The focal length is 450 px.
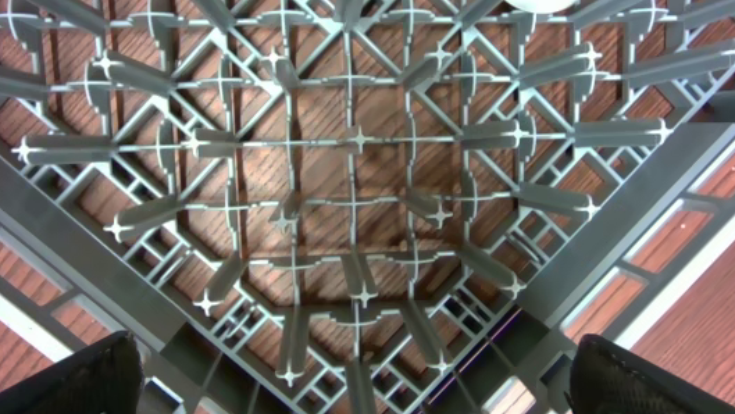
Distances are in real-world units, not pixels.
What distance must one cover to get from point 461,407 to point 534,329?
6.3cm

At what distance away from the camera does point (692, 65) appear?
0.24 meters

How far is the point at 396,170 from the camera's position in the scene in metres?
0.30

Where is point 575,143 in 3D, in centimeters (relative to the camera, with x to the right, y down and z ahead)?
(13.2, -4.0, 28.8)

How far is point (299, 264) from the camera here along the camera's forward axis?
285mm

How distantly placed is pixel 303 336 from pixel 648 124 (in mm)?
216

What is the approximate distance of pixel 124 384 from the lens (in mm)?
89

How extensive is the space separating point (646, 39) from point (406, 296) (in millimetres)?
235

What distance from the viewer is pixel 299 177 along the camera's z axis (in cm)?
29.5

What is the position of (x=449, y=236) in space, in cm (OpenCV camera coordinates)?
(5.5, 2.0, 30.8)

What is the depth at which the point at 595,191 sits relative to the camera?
0.31 m

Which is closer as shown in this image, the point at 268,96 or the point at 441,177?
the point at 268,96

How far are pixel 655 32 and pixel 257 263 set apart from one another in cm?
30.4

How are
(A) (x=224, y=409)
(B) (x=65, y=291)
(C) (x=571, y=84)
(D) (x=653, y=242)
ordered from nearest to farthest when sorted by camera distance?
(B) (x=65, y=291) < (A) (x=224, y=409) < (C) (x=571, y=84) < (D) (x=653, y=242)

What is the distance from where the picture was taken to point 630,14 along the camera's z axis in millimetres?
274

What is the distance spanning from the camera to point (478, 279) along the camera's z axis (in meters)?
0.31

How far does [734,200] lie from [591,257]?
0.245 feet

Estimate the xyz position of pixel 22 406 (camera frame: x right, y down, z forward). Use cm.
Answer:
(-4.9, 2.8, 6.3)

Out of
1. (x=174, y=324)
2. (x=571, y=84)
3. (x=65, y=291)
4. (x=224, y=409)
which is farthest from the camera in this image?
(x=571, y=84)

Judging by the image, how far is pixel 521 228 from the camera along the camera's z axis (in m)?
0.30

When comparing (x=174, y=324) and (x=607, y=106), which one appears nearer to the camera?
(x=174, y=324)

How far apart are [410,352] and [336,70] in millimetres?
195
